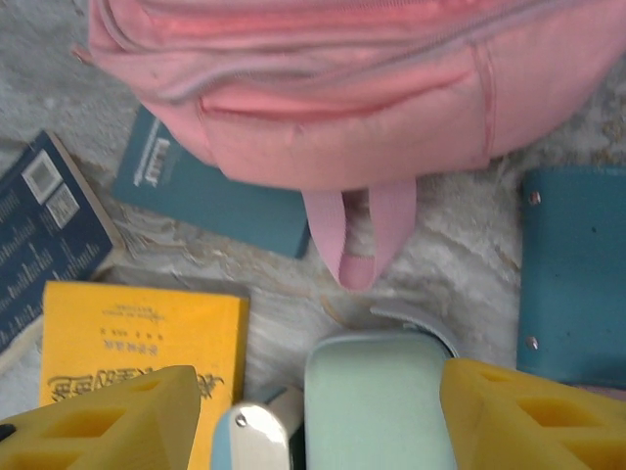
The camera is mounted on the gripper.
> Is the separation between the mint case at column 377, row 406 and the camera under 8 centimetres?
no
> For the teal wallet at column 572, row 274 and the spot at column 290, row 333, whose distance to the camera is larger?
the spot at column 290, row 333
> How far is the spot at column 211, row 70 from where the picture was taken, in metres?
0.18 metres
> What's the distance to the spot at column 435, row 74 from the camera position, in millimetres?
162 millimetres
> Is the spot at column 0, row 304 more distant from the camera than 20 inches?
no
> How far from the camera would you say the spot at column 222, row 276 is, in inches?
10 inches
